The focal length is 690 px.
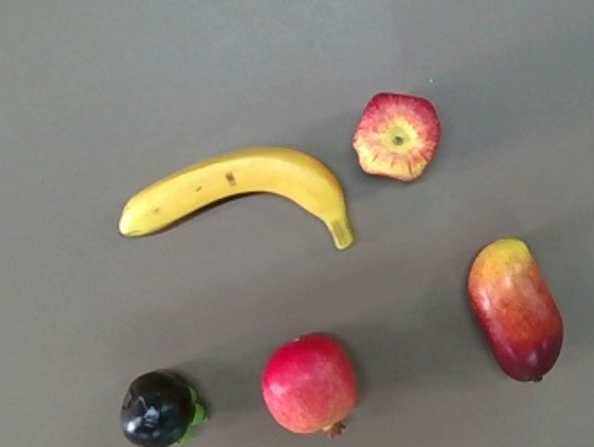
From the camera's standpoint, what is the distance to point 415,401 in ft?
1.976

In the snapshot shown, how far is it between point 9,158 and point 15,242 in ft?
0.231

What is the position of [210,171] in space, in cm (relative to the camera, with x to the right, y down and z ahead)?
(-6.8, -4.2, 55.8)

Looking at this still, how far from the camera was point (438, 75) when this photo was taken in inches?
21.85

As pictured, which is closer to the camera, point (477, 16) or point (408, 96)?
point (408, 96)

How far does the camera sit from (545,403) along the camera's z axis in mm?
596

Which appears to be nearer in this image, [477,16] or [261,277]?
[477,16]

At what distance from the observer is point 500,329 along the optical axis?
0.537 meters

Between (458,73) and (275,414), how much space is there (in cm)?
31.3

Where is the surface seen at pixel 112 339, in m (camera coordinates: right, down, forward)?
(-0.159, 0.101, 0.609)

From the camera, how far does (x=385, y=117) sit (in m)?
0.505

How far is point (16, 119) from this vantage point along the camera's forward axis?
22.87 inches

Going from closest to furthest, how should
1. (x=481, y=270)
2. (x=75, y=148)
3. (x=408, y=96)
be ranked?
1. (x=408, y=96)
2. (x=481, y=270)
3. (x=75, y=148)

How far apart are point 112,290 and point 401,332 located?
0.251m

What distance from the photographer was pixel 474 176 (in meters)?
0.566

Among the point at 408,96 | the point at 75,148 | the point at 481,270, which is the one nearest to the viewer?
the point at 408,96

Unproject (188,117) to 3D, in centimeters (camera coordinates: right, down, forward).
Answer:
(-8.7, -8.6, 57.3)

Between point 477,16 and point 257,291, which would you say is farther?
point 257,291

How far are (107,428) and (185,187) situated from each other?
23.5 centimetres

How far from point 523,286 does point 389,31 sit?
23.1 centimetres

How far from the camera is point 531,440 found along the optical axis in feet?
1.977

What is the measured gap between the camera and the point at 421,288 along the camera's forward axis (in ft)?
1.919

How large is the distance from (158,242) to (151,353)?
10.0cm
